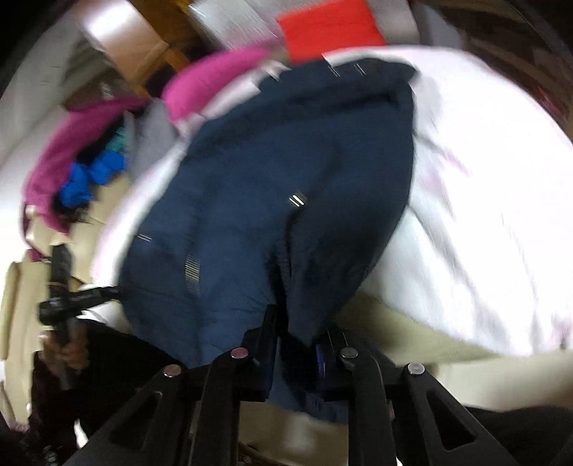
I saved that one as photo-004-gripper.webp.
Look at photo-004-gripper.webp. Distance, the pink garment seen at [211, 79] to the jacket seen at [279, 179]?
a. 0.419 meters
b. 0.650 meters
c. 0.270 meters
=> b.
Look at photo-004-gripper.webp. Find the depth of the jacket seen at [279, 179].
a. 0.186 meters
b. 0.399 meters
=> a.
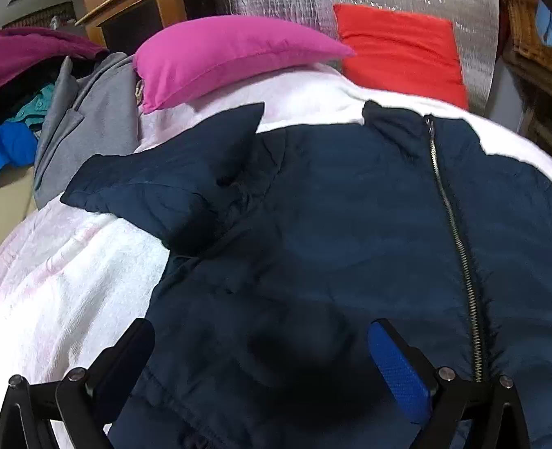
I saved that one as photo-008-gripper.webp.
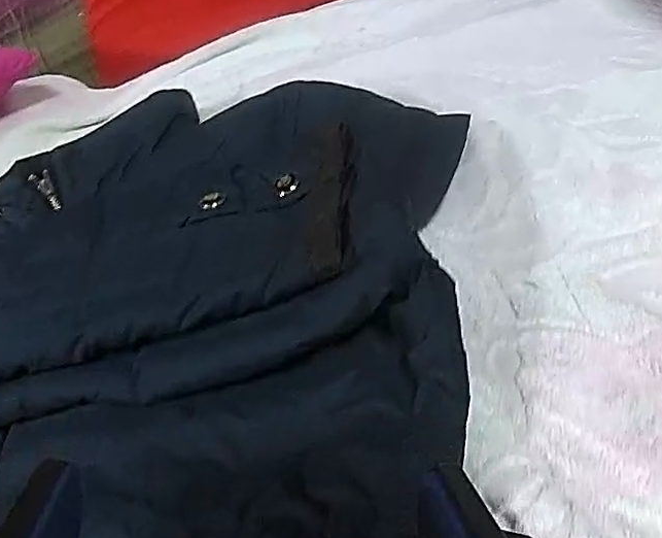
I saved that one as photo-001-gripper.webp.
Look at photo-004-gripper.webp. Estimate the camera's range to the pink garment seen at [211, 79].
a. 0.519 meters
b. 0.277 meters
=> a.
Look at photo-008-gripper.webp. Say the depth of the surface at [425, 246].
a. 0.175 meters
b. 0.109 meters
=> a.
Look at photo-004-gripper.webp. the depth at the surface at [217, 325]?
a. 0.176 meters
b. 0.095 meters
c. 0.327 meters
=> a.
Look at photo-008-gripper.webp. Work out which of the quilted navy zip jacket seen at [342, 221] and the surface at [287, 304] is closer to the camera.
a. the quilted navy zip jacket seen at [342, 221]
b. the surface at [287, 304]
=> b.
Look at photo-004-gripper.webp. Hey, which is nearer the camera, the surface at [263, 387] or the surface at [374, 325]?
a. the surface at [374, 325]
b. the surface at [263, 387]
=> b.
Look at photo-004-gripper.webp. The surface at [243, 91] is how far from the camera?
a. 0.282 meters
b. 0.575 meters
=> b.
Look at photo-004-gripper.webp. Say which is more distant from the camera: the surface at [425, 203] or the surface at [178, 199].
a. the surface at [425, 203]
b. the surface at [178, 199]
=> b.
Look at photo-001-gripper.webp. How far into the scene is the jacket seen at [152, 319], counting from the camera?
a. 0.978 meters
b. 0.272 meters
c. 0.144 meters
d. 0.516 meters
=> b.
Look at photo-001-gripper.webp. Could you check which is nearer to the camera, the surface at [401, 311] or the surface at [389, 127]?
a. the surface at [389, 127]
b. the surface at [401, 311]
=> b.
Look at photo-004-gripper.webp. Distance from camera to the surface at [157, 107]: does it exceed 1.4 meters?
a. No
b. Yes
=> a.
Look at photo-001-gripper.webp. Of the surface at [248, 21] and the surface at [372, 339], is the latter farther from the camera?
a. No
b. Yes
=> a.
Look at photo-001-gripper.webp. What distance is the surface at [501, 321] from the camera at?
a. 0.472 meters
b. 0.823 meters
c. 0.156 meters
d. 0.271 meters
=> d.
